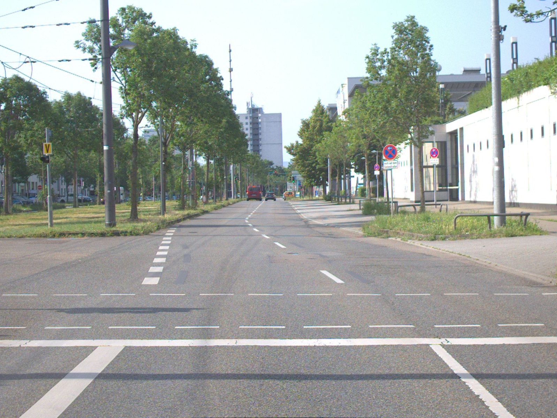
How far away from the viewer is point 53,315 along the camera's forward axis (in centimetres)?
1441

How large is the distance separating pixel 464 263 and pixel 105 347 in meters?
14.8

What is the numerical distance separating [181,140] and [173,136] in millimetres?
603

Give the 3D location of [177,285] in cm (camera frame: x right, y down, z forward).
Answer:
(-162, 122, 1906)

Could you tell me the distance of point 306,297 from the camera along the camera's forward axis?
1712 cm

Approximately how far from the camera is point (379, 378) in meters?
9.73

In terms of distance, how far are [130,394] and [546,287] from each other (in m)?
11.6

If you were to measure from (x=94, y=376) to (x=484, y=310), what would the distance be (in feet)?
22.1

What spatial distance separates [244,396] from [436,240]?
2565 centimetres

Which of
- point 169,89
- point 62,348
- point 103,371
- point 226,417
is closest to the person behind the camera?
point 226,417

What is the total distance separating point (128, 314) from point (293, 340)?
316 cm

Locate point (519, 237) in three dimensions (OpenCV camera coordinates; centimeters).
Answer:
(657, 77, 3252)

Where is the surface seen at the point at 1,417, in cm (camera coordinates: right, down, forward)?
(-187, 140, 806)

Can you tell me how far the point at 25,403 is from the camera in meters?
8.53

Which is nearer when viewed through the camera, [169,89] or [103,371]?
[103,371]

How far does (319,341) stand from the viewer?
39.8ft

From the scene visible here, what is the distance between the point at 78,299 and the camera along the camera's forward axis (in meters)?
16.8

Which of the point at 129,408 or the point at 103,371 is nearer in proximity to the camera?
the point at 129,408

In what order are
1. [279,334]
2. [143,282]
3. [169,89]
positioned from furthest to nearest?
1. [169,89]
2. [143,282]
3. [279,334]

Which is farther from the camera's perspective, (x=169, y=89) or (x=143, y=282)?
(x=169, y=89)

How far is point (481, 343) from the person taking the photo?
1178 cm

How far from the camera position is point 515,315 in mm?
14565

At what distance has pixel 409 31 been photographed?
161ft
